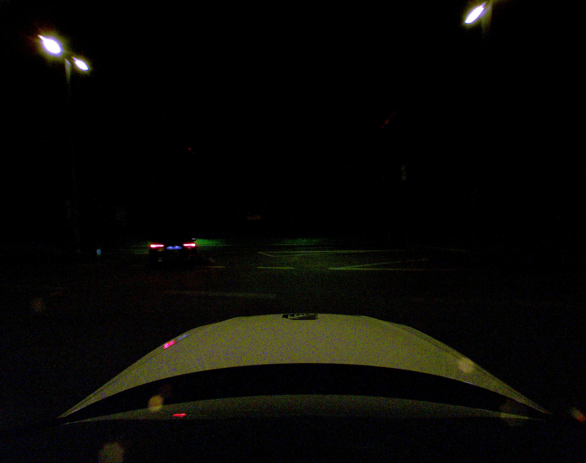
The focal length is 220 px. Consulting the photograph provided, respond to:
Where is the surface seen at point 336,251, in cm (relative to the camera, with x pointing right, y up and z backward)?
(279, -146, -1531)

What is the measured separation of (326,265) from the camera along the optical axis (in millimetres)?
9476

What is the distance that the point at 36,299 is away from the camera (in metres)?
5.23

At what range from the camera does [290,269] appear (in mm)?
8531

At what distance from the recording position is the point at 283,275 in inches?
297

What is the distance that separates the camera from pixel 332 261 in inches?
413

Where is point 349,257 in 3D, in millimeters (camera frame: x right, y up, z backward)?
(2829, -1463, -11786)

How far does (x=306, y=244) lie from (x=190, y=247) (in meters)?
14.2

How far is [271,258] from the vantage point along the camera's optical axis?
12.1m

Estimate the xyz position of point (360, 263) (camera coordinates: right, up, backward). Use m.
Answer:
(2.80, -1.47, -9.69)

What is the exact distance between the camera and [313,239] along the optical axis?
23.2m

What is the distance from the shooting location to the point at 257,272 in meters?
8.05

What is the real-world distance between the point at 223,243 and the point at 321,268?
55.6 ft

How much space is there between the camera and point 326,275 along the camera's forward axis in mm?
7447
